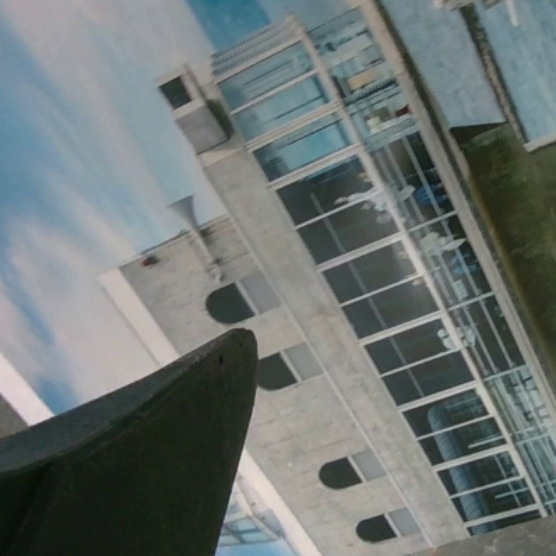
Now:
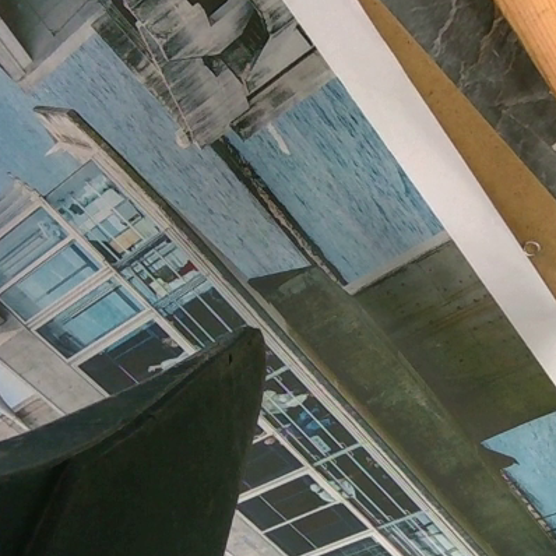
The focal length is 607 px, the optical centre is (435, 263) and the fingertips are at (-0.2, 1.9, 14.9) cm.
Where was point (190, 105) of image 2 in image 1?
out of view
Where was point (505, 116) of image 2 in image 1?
out of view
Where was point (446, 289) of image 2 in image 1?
out of view
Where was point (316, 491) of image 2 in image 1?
[441, 336]
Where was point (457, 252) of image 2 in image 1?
out of view
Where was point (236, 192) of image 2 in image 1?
[466, 51]
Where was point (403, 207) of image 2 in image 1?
out of view
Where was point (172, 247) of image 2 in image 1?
[397, 91]
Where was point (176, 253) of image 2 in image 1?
[399, 97]
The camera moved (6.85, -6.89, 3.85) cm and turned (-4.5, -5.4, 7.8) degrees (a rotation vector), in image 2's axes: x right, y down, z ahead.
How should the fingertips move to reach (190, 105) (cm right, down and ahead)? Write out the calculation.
In image 1: out of view, so can't triangulate
Estimated depth ≈ 14.3 cm
Right of the camera = (x − centre x) × depth ÷ focal length = (190 − 435) × 14.3 ÷ 607 = -5.8 cm
Down from the camera = (y − centre y) × depth ÷ focal length = (105 − 263) × 14.3 ÷ 607 = -3.7 cm
From the fingertips = (right, down, depth) − fingertips = (-5.8, -3.7, 14.3) − (-0.2, 1.9, 14.9) = (-5.6, -5.6, -0.6) cm
Between the fingers? no
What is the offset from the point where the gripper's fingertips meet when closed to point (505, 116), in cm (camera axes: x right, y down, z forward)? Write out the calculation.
In image 1: out of view, so can't triangulate
Estimated depth ≈ 14.3 cm
Right of the camera = (x − centre x) × depth ÷ focal length = (505 − 435) × 14.3 ÷ 607 = 1.6 cm
Down from the camera = (y − centre y) × depth ÷ focal length = (116 − 263) × 14.3 ÷ 607 = -3.5 cm
From the fingertips = (right, down, depth) − fingertips = (1.6, -3.5, 14.3) − (-0.2, 1.9, 14.9) = (1.8, -5.4, -0.6) cm
Between the fingers? no
